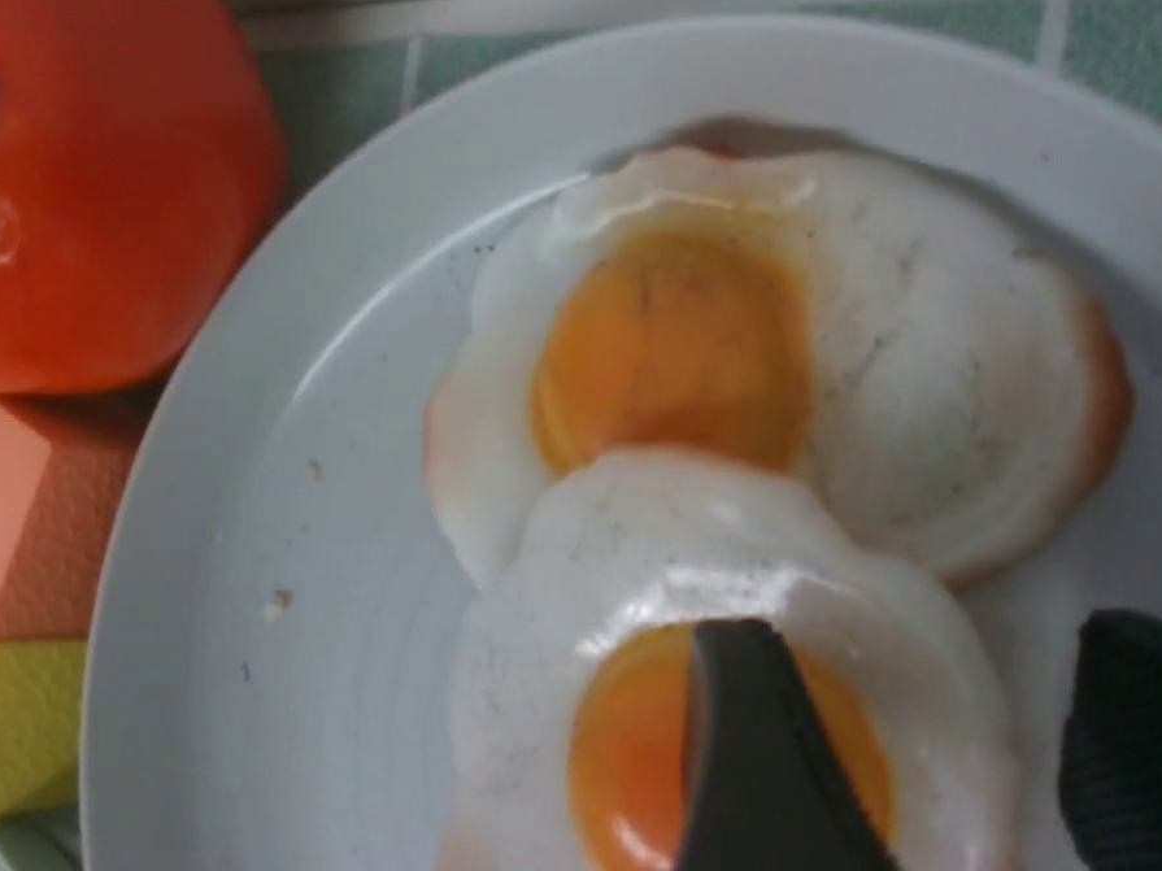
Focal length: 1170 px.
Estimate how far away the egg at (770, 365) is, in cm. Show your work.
True size ≈ 8.6 cm
Edges: (450, 369), (1122, 362)
Size in pixels = √((1122 − 450)² + (369 − 362)²) = 672 px
Distance = focal length × true size ÷ size in pixels = 1170 × 8.6 ÷ 672 = 15.0 cm
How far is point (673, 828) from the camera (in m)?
0.12
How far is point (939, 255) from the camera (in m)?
0.14
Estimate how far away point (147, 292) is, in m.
0.18
